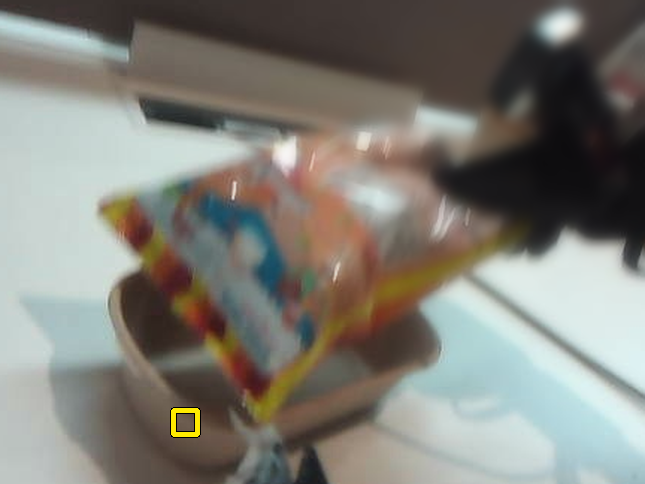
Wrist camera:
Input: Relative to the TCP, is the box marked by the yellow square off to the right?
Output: No
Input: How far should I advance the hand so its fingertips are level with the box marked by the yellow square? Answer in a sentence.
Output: Measured along the approach axis, the fingertips are short of the box marked by the yellow square by 142mm.
